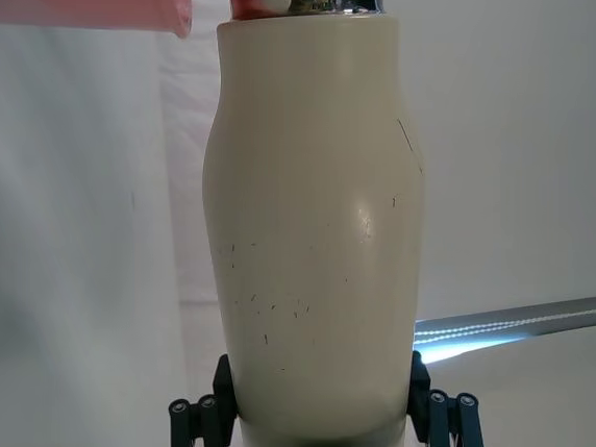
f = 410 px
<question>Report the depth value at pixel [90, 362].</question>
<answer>About 0.226 m</answer>
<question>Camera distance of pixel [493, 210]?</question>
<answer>About 0.793 m</answer>
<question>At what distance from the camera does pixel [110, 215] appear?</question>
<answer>About 0.296 m</answer>
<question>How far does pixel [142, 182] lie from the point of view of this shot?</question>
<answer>About 0.406 m</answer>
